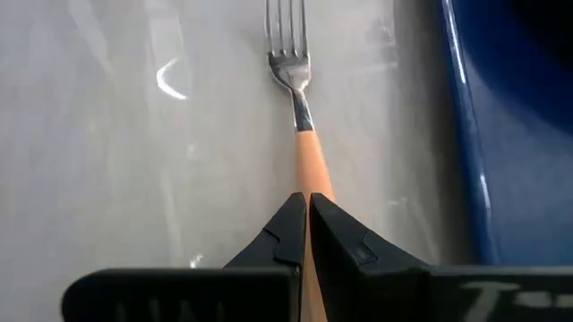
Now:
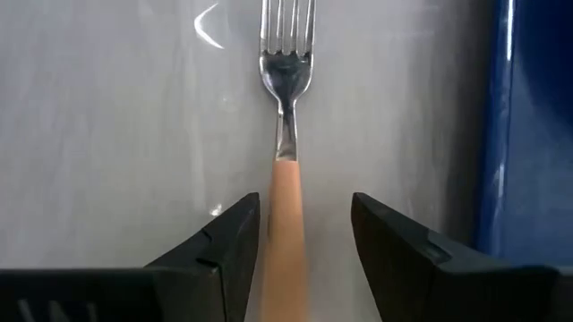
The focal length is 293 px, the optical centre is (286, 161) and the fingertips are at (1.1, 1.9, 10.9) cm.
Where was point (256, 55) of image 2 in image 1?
[263, 55]
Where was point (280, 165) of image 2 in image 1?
[301, 137]
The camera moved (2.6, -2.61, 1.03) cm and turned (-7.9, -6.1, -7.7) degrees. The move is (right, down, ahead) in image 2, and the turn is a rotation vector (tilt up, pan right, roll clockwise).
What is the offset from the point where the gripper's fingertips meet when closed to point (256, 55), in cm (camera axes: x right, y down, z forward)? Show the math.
Same point in image 1: (263, 55)
Lens distortion: small
Without the rotation = (263, 55) rotated by (7.9, 6.1, 7.7) degrees = (312, 7)
Disparity in x = 312 - 256 = 56 px
Pixels from centre = 312 - 286 = 26 px
Depth = (focal length * move right - pixels from centre * move ahead) / disparity = (293 * 2.6 - 26 * 1.03) / 56 = (761.8 - 26.78) / 56 = 735.02 / 56 = 13.1 cm
Right of the camera = (x - centre x) * depth / focal length = (256 - 286) * 13.1 / 293 = -1.3 cm
Down from the camera = (y - centre y) * depth / focal length = (55 - 161) * 13.1 / 293 = -4.7 cm
Offset = (right, down, depth) - fingertips = (-1.3, -4.7, 13.1) - (1.1, 1.9, 10.9) = (-2.4, -6.6, 2.2) cm
Between the fingers? no
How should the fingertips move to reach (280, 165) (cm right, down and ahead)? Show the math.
Same point in image 1: (301, 137)
Lens distortion: small
Without the rotation = (301, 137) rotated by (7.9, 6.1, 7.7) degrees = (339, 100)
Disparity in y = 100 - 165 = -65 px
Pixels from centre = 100 - 161 = -61 px
Depth = (focal length * move down - pixels from centre * move ahead) / disparity = (293 * (-2.61) - (-61) * 1.03) / (-65) = (-764.73 - (-62.83)) / (-65) = -701.9 / (-65) = 10.8 cm
Right of the camera = (x - centre x) * depth / focal length = (280 - 286) * 10.8 / 293 = -0.2 cm
Down from the camera = (y - centre y) * depth / focal length = (165 - 161) * 10.8 / 293 = 0.1 cm
Offset = (right, down, depth) - fingertips = (-0.2, 0.1, 10.8) - (1.1, 1.9, 10.9) = (-1.3, -1.8, -0.1) cm
Between the fingers? maybe
